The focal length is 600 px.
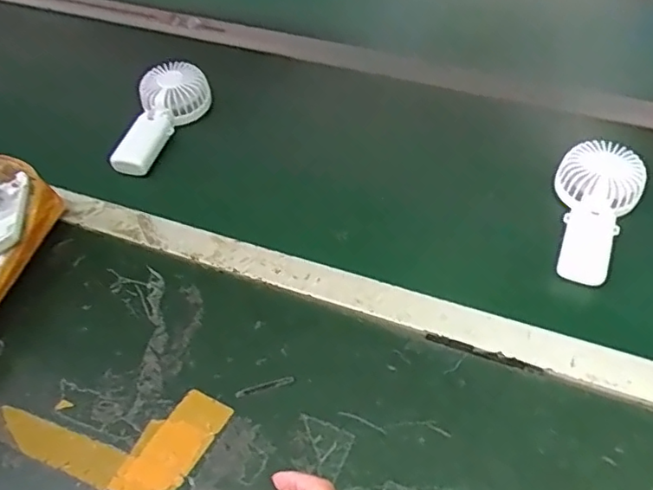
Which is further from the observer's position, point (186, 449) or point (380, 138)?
point (380, 138)

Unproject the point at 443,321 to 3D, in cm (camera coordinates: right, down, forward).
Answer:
(11.1, 7.2, 56.5)

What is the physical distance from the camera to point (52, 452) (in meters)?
0.486

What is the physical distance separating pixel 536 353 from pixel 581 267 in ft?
0.385

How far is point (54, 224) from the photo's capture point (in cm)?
63.5

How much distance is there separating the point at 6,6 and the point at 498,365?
0.964 m

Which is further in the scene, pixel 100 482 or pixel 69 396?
pixel 69 396

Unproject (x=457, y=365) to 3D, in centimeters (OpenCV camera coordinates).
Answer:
(11.8, 10.9, 53.8)

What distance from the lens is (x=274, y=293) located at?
589 mm

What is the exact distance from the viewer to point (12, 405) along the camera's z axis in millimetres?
510

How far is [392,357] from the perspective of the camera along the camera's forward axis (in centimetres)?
54.0

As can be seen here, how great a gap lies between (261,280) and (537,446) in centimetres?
29.2

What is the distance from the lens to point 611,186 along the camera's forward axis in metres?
0.627

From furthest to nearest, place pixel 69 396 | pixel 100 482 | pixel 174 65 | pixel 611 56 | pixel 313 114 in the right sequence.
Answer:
1. pixel 611 56
2. pixel 313 114
3. pixel 174 65
4. pixel 69 396
5. pixel 100 482

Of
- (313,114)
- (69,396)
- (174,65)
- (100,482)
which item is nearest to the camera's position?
(100,482)

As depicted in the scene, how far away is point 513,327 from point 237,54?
651 millimetres

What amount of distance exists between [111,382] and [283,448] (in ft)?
0.542

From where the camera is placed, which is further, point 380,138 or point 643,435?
point 380,138

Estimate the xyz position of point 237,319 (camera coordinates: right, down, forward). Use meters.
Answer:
(-0.085, 0.071, 0.571)

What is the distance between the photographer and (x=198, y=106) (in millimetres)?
760

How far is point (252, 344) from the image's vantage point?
55.5 centimetres

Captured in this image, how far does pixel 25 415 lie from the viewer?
504mm

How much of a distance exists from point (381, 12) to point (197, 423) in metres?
1.038
